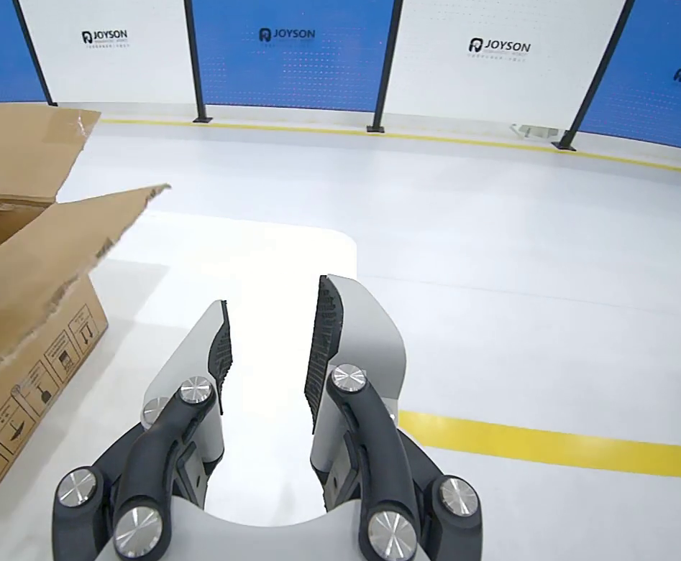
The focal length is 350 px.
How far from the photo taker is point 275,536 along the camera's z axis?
0.056 m

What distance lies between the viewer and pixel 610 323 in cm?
143.4

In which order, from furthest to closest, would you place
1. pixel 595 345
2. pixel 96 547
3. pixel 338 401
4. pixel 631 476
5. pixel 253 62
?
pixel 253 62, pixel 595 345, pixel 631 476, pixel 338 401, pixel 96 547

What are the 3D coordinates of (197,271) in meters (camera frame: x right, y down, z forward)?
(-0.209, -0.009, 0.464)

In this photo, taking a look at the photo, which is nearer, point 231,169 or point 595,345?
point 595,345

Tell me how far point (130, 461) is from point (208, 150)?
2621 millimetres

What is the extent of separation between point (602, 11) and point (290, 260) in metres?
3.147

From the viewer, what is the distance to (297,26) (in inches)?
95.75

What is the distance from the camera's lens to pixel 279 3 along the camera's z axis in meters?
2.342

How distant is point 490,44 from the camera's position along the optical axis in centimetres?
255.7

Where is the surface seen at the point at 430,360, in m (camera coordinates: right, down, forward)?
(0.275, 0.270, 1.175)

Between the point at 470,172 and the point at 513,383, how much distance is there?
1647mm

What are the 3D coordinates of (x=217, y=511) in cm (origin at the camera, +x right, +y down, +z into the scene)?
(-9.7, 18.3, 24.5)

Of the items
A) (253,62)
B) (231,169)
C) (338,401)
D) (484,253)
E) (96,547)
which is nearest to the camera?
(96,547)

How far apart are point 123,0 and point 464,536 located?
11.086 ft

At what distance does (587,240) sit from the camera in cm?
191.3

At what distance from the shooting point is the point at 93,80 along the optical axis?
99.58 inches

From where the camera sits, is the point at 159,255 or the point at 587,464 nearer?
the point at 159,255

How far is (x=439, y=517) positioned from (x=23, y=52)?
391.4cm

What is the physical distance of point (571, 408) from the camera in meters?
1.109

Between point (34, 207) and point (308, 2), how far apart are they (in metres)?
2.750

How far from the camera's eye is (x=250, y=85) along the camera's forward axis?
2648mm

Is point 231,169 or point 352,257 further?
point 231,169
